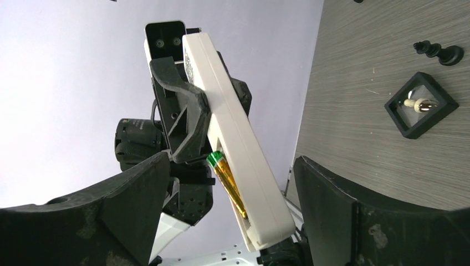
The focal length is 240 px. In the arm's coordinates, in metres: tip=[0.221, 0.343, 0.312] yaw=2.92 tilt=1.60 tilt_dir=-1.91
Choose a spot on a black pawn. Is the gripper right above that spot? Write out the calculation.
Black pawn: pixel (449, 55)
Spot straight below the gripper: (231, 160)
Offset right in the image ≈ 0.051 m
Offset up in the image ≈ 0.195 m
Image right, in the arm's axes = (cos(yaw), sin(yaw)) = (cos(2.92), sin(2.92)) = (-0.976, 0.220)
Image up, in the arm's axes = (-sin(yaw), cos(yaw)) = (-0.220, -0.976)
Move = offset right × image right + offset up × image up = 0.051 × (-0.976, 0.220) + 0.195 × (-0.220, -0.976) = (-0.093, -0.179) m
Target = tip + move = (0.221, 0.343) + (-0.093, -0.179) = (0.128, 0.164) m
Distance to move = √((-0.093)² + (-0.179)²) = 0.202 m
Lined up (within 0.02 m)? 0.202 ≥ 0.02, so no
